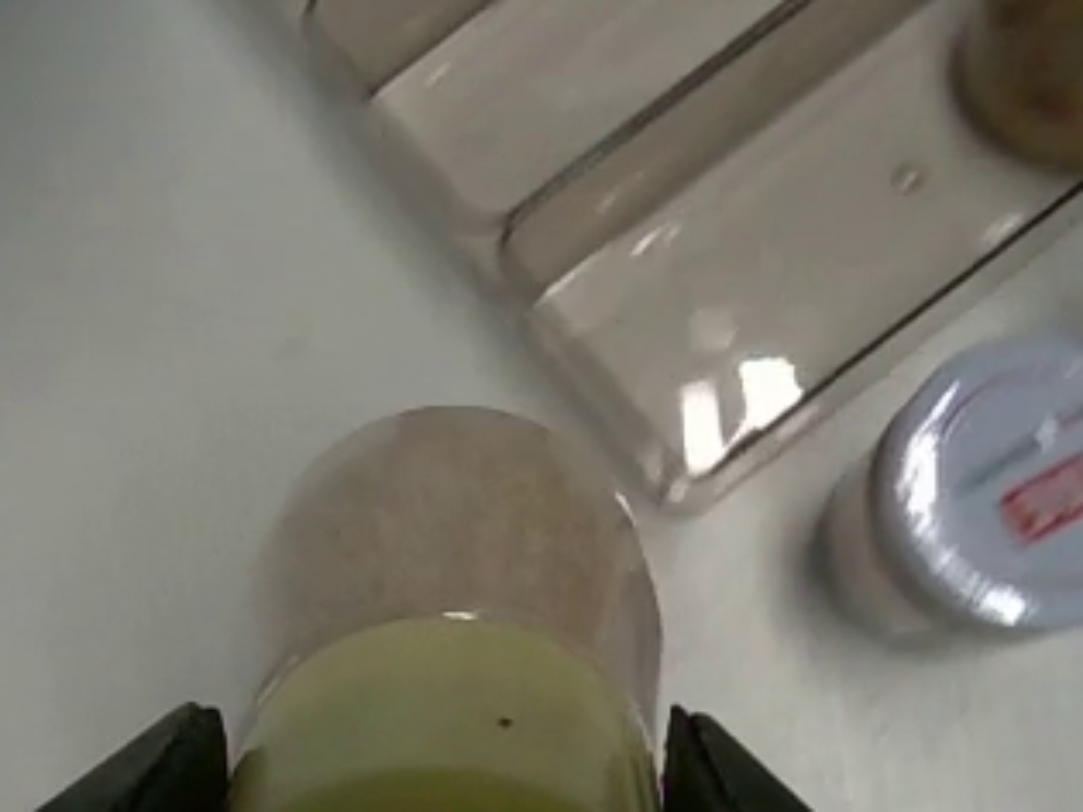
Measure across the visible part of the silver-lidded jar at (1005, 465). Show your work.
True size ~ 5.9 cm
Edges: (998, 343), (1016, 635)
Apparent size = sqrt((1016 - 998)**2 + (635 - 343)**2) = 293 px
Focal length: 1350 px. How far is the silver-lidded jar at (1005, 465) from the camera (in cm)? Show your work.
Distance from the camera = focal length * true size / apparent size = 1350 * 5.9 / 293 = 27.2 cm
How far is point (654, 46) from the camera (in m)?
0.385
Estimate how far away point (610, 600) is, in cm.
16.4
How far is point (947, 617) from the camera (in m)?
0.281
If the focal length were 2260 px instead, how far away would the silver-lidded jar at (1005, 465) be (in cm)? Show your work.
Distance from the camera = focal length * true size / apparent size = 2260 * 5.9 / 293 = 45.5 cm
